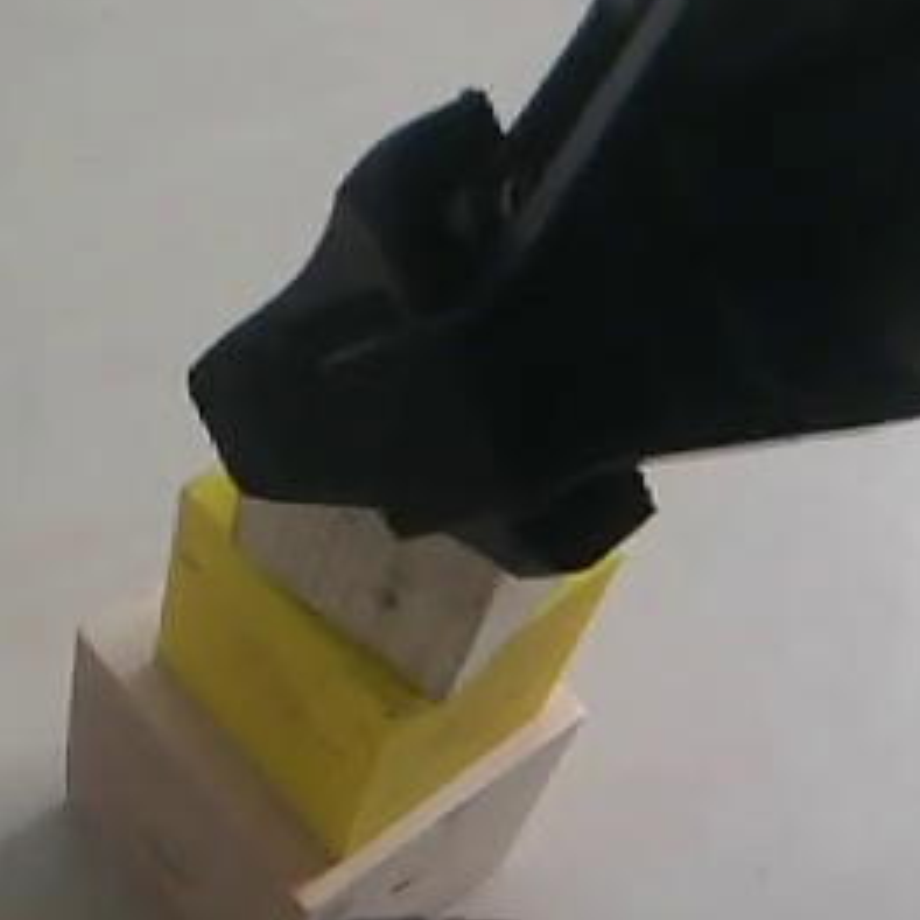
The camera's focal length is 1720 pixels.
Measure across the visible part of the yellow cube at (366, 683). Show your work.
True span ~ 7.6 cm
Opposite edges: (162, 640), (528, 717)
Span in pixels = sqrt((528 - 162)**2 + (717 - 640)**2) = 374 px
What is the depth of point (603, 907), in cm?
43.8
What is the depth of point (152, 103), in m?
0.57
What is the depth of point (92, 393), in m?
0.50
